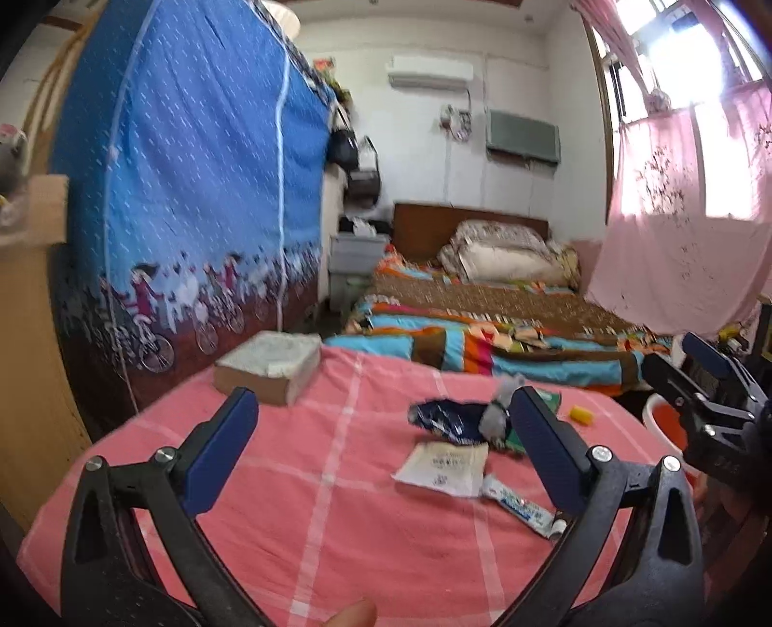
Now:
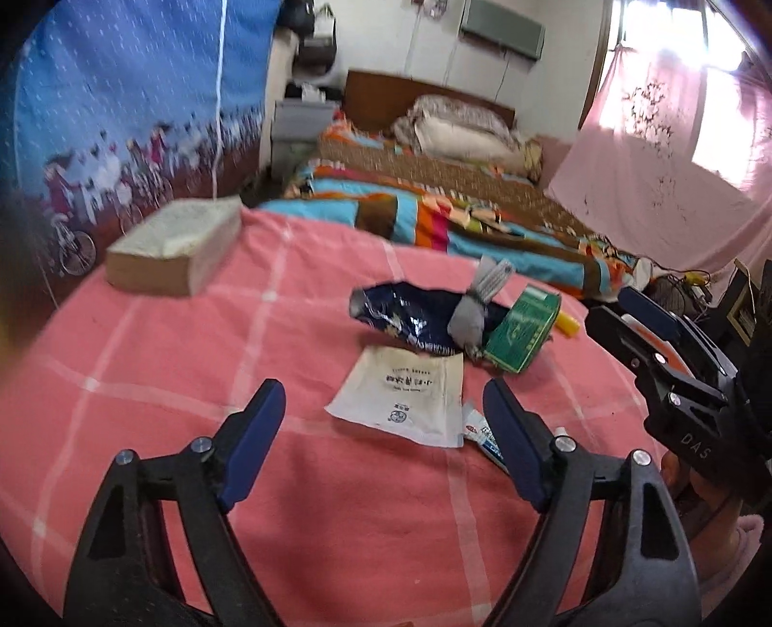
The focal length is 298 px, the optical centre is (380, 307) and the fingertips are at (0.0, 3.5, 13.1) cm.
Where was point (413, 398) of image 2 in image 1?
[451, 472]
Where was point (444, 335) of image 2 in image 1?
[476, 433]
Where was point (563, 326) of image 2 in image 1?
[580, 418]
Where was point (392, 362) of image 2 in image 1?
[436, 451]
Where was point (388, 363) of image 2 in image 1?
[434, 452]
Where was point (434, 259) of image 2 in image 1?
[472, 381]
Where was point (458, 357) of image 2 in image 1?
[484, 445]
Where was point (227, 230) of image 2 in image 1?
[312, 361]
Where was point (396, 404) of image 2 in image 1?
[439, 475]
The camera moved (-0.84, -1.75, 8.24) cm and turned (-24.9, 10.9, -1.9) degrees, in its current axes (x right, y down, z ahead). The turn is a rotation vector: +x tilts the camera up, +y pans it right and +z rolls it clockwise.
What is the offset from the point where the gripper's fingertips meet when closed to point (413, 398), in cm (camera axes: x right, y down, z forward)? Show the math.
Same point in image 1: (451, 472)
Lens distortion: too large to triangulate
Depth: about 14.6 cm
Right of the camera: about 1.7 cm
Down from the camera: about 4.6 cm
From the fingertips = (right, down, depth) - fingertips = (1.7, 4.6, 14.6) - (0.0, 3.5, 13.1) = (1.7, 1.1, 1.5) cm
Between the fingers? maybe
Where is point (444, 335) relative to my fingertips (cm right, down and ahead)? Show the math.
Same point in image 1: (476, 433)
Lens distortion: too large to triangulate
Depth: about 19.0 cm
Right of the camera = (x - centre x) * depth / focal length = (444 - 380) * 19.0 / 298 = 4.1 cm
Down from the camera = (y - centre y) * depth / focal length = (335 - 307) * 19.0 / 298 = 1.8 cm
From the fingertips = (right, down, depth) - fingertips = (4.1, 1.8, 19.0) - (0.0, 3.5, 13.1) = (4.1, -1.7, 5.9) cm
Between the fingers? no
